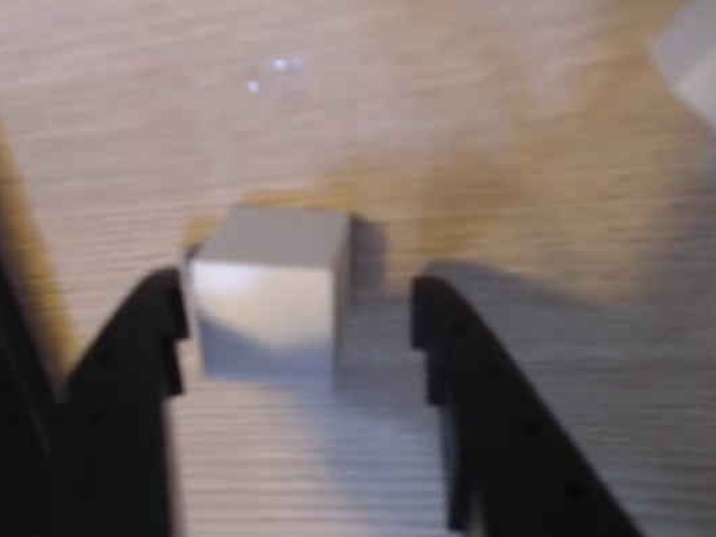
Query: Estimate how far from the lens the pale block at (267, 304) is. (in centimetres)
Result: approximately 11.7 centimetres
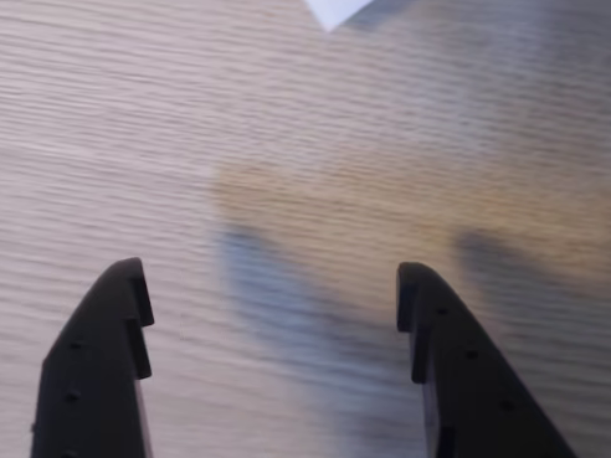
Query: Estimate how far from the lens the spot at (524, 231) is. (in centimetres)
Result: approximately 18.0 centimetres
